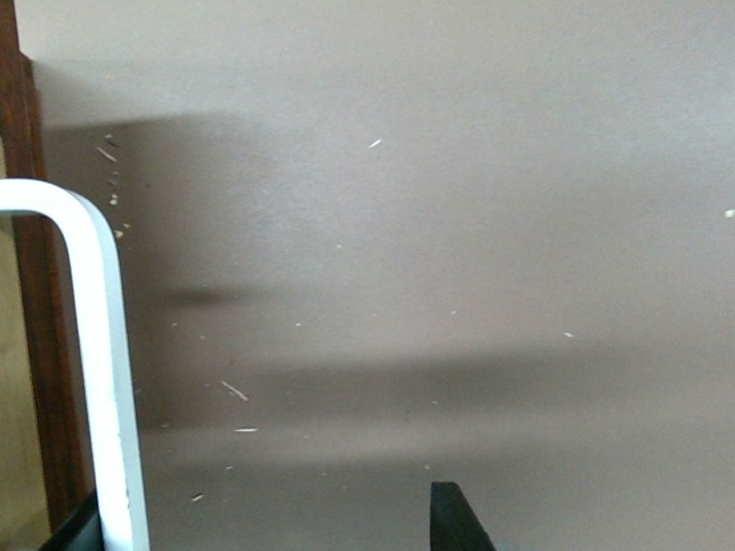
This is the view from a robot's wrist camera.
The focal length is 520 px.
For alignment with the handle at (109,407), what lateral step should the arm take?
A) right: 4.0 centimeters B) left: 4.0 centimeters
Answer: B) left: 4.0 centimeters
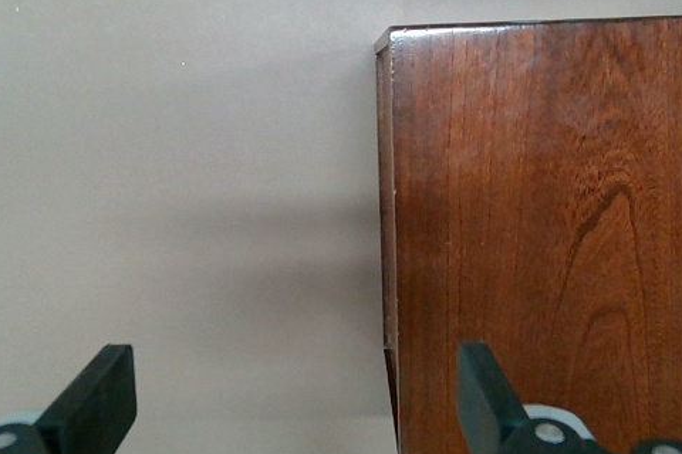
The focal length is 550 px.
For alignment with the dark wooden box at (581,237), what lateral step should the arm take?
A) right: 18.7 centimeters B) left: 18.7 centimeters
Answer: A) right: 18.7 centimeters
